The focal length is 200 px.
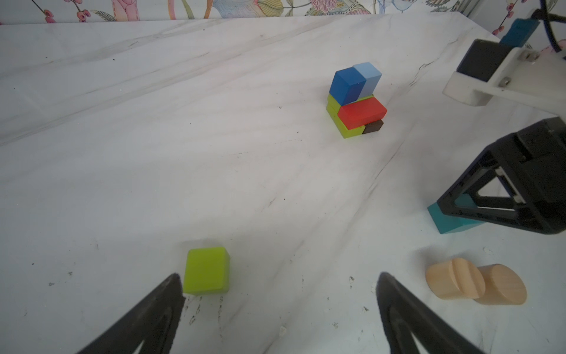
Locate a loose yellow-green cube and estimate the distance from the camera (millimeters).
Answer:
(207, 269), 158 millimeters

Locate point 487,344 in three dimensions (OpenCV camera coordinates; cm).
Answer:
(18.0, 14.0, 17.3)

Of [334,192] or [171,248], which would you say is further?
[334,192]

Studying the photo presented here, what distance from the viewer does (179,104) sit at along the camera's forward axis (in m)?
0.29

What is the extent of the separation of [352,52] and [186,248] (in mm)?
438

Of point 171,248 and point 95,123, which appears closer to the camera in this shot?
point 171,248

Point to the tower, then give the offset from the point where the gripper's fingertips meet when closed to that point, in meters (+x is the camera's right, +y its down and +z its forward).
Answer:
(355, 101), offset (0.106, -0.142, 0.184)

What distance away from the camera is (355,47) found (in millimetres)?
419

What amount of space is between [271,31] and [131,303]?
474mm

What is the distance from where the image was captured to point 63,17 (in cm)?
40.4

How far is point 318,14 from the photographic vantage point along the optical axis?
52.6 cm

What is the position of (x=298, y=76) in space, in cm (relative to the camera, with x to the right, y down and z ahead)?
(3.2, -15.6, 34.9)

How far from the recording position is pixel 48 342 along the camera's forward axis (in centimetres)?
15.1

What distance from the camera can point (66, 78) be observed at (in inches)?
11.80

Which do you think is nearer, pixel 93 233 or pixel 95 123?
pixel 93 233

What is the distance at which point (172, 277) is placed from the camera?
9.1 centimetres

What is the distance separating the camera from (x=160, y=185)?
22.4 cm

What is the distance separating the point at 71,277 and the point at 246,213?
15.8cm

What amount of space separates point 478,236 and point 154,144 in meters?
0.40
